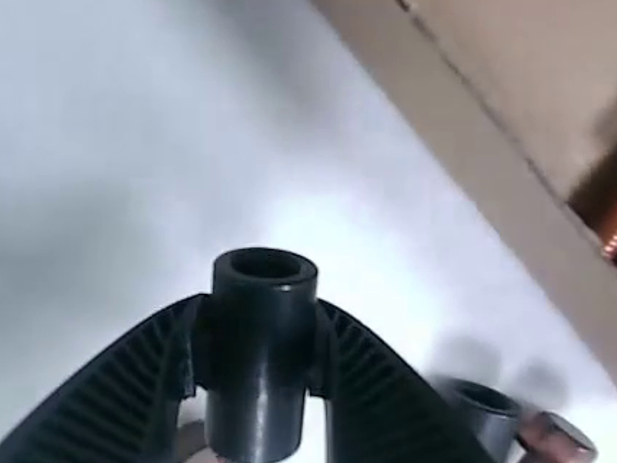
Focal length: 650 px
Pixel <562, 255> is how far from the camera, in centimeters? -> 12.7 centimeters
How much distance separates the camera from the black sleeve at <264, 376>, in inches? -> 4.8 inches
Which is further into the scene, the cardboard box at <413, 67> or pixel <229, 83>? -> Pixel <229, 83>
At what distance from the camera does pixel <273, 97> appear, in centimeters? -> 14.7 centimeters
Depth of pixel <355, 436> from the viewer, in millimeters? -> 94 millimeters
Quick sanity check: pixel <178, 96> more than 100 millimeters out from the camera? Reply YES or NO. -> YES
